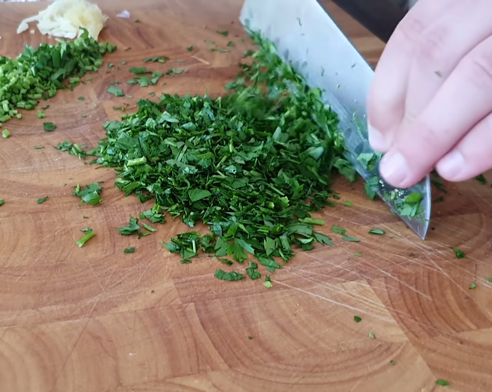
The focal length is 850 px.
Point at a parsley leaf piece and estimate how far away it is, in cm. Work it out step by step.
Pixel: (228, 275)
Endpoints: (213, 274), (244, 277)
Size in pixels = sqrt((244 - 213)^2 + (277 - 274)^2) = 31 px
Physical size ≈ 1.3 cm
Depth = focal length * physical size / size in pixels = 850 * 1.3 / 31 = 35.6 cm
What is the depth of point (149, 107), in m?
0.44
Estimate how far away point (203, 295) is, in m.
0.35
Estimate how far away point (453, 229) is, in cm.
39.4
